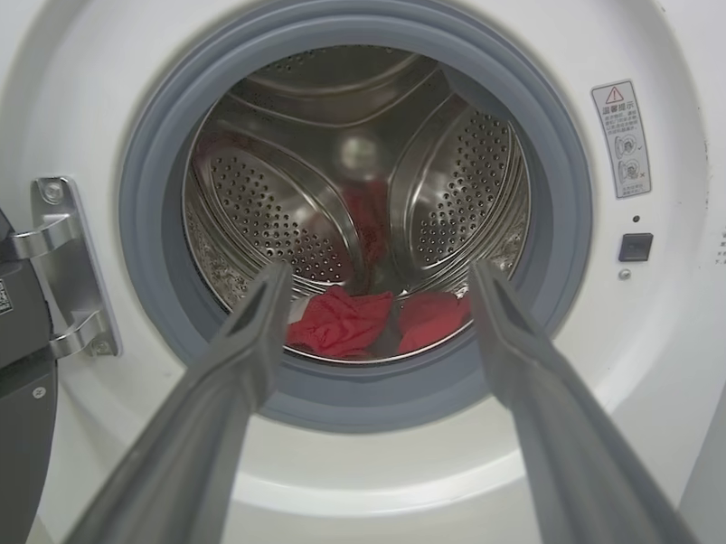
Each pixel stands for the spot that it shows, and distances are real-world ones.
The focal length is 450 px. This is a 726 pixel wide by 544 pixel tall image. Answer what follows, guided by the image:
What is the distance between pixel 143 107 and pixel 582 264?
0.329 meters

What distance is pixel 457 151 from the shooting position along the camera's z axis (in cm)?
68.8

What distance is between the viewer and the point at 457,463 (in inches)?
16.55

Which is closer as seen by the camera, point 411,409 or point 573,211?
point 573,211

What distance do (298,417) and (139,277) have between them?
0.175 metres

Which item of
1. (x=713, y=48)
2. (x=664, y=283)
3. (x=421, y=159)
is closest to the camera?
(x=713, y=48)

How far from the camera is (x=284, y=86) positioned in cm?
62.7

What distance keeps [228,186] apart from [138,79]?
17.61 inches

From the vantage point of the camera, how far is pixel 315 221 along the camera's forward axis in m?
0.736

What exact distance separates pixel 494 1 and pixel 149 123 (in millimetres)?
230

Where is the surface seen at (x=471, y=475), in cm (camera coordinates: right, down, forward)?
(10.1, 19.1, 41.8)

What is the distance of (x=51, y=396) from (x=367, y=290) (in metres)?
0.521

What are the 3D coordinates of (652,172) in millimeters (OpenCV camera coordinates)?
(206, -71, 300)

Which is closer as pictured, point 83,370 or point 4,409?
point 4,409

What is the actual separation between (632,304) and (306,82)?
0.503 metres

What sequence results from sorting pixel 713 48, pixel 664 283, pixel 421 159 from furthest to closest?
pixel 421 159 > pixel 664 283 > pixel 713 48

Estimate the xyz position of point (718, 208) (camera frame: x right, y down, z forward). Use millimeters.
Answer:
(248, -44, 290)

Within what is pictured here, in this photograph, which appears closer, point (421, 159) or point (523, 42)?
point (523, 42)

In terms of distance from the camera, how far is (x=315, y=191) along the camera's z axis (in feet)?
2.316

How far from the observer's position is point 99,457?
1.276 ft

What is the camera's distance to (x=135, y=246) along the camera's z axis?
0.328 m

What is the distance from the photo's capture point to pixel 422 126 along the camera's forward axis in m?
0.662

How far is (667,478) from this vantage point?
0.408m
